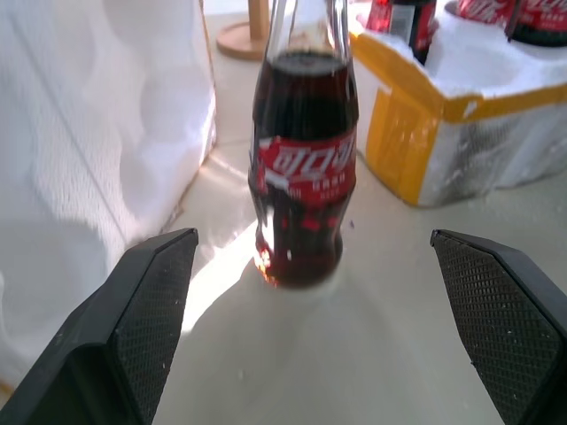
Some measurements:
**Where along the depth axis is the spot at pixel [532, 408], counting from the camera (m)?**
0.063 m

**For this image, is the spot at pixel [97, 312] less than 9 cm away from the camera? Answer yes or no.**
Yes

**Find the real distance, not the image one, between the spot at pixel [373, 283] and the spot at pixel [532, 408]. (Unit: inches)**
6.5 in

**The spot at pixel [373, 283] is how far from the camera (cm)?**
22.7 cm

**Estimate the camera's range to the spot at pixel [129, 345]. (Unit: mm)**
62 mm

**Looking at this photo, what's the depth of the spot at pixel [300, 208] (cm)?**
17.6 cm

